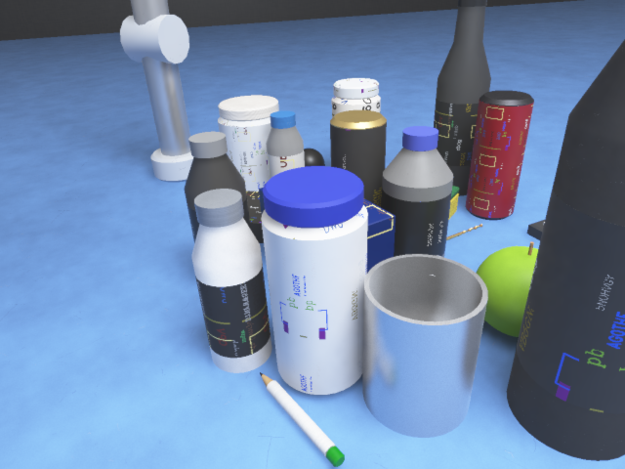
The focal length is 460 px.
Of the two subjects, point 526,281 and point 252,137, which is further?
point 252,137

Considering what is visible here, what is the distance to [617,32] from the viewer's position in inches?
71.24

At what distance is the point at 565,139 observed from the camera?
0.223 m

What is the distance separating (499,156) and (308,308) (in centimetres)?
31.4

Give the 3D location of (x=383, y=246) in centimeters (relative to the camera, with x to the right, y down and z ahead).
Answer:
(5.8, 1.0, 38.2)

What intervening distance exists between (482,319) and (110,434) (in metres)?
0.242

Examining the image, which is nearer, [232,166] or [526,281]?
[526,281]

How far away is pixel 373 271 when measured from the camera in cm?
28.9

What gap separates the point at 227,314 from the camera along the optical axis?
1.026ft

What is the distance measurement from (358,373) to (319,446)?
0.194 ft

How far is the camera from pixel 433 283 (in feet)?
1.011

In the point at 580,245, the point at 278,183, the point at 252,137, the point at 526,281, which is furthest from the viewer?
the point at 252,137

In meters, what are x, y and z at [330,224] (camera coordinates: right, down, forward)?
(0.010, -0.006, 0.252)

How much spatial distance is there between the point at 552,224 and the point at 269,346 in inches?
8.32

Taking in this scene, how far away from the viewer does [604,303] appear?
221mm

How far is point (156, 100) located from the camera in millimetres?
623

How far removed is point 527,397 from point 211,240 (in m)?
0.215

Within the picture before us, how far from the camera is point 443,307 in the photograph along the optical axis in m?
0.312

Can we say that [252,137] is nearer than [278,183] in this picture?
No

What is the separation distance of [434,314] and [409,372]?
0.068 metres

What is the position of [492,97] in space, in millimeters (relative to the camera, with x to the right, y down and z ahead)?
(184, -140, 474)

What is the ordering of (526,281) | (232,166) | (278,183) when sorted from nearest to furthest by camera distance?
(278,183) → (526,281) → (232,166)

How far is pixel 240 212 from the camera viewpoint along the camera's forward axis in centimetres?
29.6
